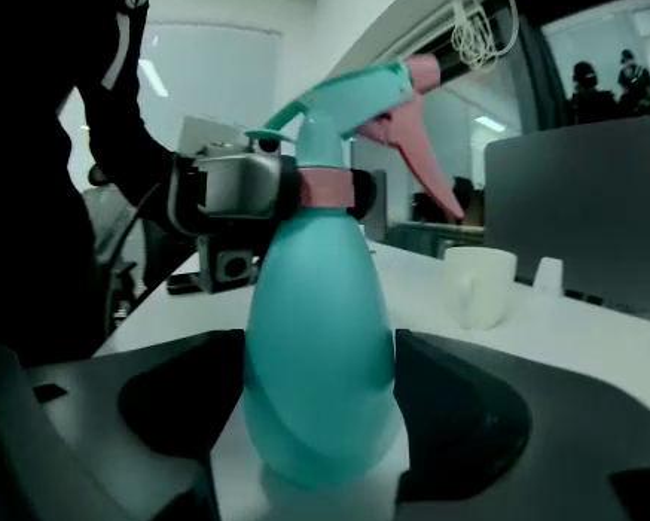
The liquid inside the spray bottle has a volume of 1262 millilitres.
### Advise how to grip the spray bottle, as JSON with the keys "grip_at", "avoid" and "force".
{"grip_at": "the middle of the body", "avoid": "squeezing the trigger", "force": "gentle but firm"}

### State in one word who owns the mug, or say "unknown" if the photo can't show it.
Unknown

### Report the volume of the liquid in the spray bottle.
The spray bottle holds 1262 millilitres of liquid.

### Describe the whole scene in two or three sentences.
A teal spray bottle with a pink trigger stands upright between two dark gripper fingers, above a white table. A mug sits to the right in front of a grey partition, and a dark, silhouetted figure with some mechanical equipment is on the left. The background looks like an indoor room with glass panels and ceiling lights.

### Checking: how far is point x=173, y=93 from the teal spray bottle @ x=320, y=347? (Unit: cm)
192.7 cm

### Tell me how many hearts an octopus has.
An octopus has three hearts.

